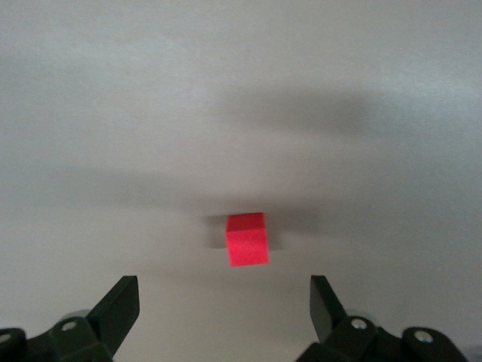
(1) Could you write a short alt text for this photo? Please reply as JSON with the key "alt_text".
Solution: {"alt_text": "A red cube on a plain grey surface, with two black gripper fingers at the bottom edge of the view."}
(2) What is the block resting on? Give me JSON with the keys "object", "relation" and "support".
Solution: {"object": "red cube", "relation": "on", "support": "plain grey surface"}
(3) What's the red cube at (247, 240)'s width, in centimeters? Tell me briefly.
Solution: 3.4 cm wide.
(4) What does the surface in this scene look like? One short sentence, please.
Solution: It is a plain, smooth, light grey surface with soft shadows across it.
